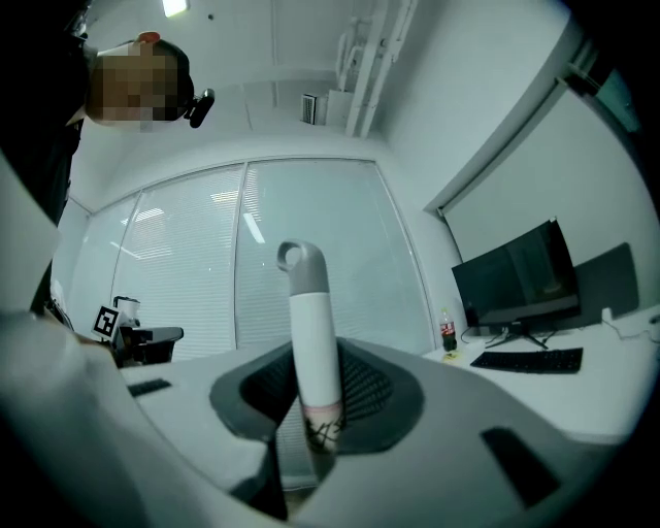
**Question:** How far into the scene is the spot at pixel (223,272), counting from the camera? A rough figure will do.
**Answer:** 80cm

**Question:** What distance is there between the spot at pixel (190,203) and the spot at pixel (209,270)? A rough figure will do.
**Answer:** 62cm

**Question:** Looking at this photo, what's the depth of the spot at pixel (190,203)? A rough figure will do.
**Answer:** 92cm

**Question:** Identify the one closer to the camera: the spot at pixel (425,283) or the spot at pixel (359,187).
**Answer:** the spot at pixel (425,283)

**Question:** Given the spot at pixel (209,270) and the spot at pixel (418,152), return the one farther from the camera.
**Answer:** the spot at pixel (418,152)

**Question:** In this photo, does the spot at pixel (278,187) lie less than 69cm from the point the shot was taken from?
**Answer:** no

